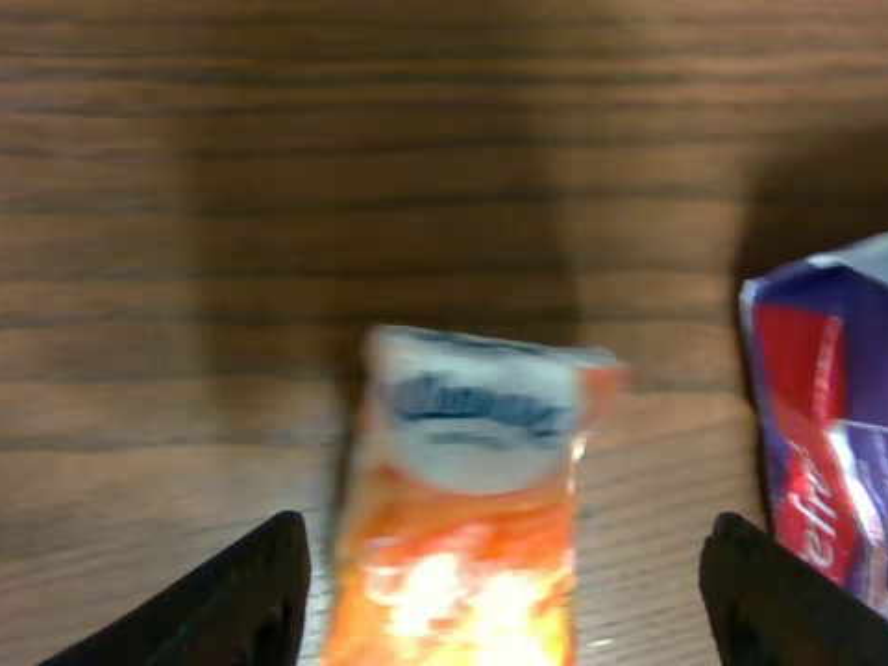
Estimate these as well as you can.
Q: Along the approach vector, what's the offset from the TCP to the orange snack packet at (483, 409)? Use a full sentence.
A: Projected onto the approach axis, the distance from the fingertips to the orange snack packet at (483, 409) comes to 21 millimetres.
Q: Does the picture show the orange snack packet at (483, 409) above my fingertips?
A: Yes.
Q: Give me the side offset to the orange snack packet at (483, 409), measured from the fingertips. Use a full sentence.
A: Relative to the jaws, the side-to-side position of the orange snack packet at (483, 409) is 3 millimetres to the left.
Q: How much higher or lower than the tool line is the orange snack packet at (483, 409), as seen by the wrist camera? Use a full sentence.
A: Aligning the fingers with the orange snack packet at (483, 409), as seen in the wrist camera, takes a vertical move of 12 millimetres up.
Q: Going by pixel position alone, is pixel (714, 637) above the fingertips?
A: No.
